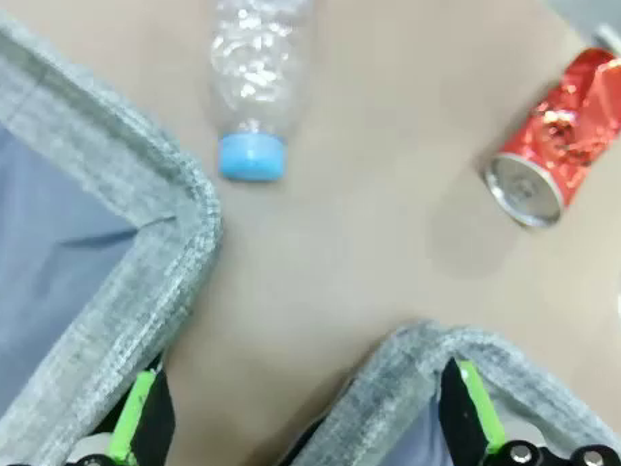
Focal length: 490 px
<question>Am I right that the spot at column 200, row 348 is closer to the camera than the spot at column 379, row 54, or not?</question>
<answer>yes</answer>
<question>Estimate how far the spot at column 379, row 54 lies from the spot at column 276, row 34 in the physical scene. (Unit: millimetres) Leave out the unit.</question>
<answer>78</answer>
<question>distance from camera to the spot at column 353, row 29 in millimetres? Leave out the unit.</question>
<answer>281</answer>
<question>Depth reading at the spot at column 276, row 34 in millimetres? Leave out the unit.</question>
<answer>230</answer>
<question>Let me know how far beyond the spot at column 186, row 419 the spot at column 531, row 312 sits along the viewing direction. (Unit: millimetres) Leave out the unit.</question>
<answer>44</answer>
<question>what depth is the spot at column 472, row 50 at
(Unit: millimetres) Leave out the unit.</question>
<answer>295</answer>
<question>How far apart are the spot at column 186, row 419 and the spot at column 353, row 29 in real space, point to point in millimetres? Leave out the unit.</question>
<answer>238</answer>
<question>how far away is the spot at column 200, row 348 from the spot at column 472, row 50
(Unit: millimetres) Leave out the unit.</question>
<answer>243</answer>
